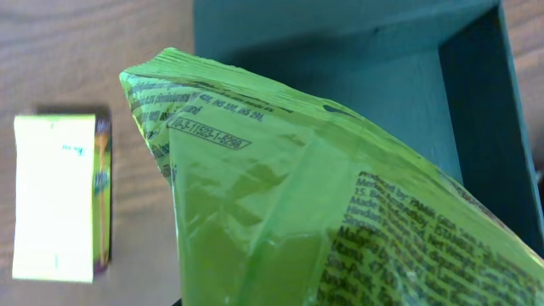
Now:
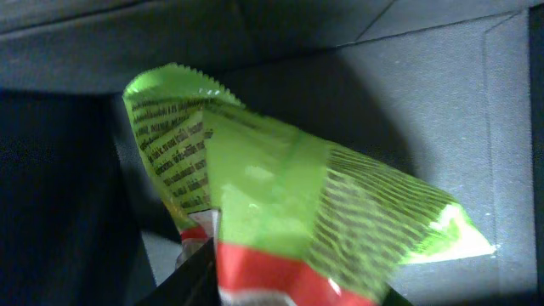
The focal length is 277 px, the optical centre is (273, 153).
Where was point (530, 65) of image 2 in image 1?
[440, 65]
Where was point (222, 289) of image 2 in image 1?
moved
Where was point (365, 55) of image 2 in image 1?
[358, 60]
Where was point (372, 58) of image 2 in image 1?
[362, 61]
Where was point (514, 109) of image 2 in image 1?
[435, 86]
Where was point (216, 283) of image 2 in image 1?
on the gripper
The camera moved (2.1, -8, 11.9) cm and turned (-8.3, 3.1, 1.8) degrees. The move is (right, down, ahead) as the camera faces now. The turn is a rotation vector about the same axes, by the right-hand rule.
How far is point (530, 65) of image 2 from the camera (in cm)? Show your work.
In image 1: (440, 65)
Lens distortion: small
With the camera's turn undone = (440, 65) rotated by (8.3, -3.1, -1.8) degrees = (426, 17)
Disparity in x = 426 - 530 = -104 px
Pixels from centre = 426 - 273 = 153 px
Depth = (focal length · move right - pixels from centre · move ahead) / disparity = (277 · 2.1 - 153 · 11.9) / (-104) = (581.7 - 1820.7) / (-104) = -1239 / (-104) = 11.9 cm
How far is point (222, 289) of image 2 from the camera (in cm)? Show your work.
In image 1: it moved, so can't triangulate
Depth by eye ≈ 6.5 cm
